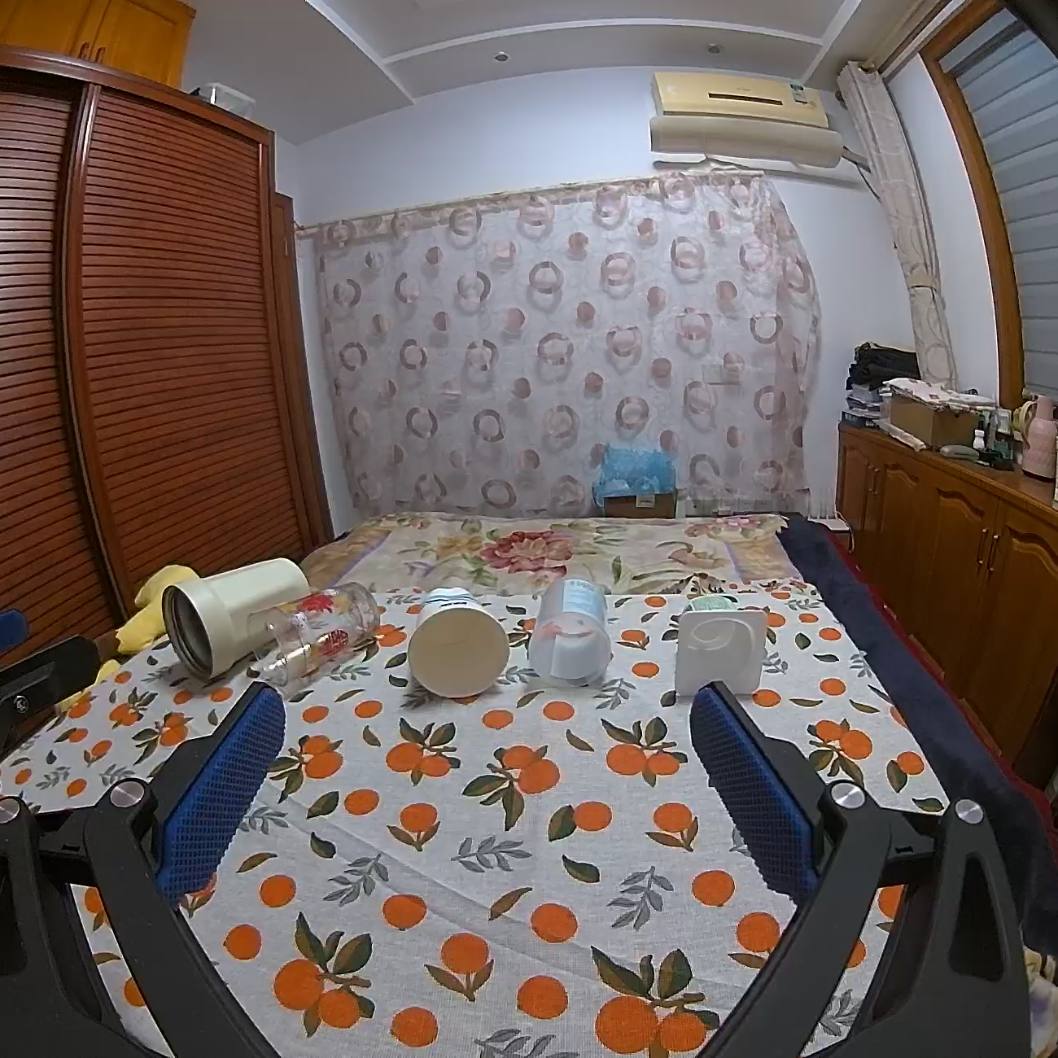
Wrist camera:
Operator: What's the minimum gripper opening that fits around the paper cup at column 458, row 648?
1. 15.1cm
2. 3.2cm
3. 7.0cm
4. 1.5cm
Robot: 3
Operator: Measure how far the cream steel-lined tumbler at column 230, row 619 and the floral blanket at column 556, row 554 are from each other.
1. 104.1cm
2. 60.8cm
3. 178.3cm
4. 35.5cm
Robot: 1
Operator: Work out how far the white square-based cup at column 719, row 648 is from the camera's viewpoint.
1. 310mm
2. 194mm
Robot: 1
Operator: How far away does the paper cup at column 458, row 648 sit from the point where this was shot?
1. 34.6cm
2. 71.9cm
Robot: 1
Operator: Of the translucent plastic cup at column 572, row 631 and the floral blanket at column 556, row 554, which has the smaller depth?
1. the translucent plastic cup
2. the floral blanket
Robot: 1
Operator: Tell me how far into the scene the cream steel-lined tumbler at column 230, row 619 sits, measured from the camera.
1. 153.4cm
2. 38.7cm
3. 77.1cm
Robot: 2
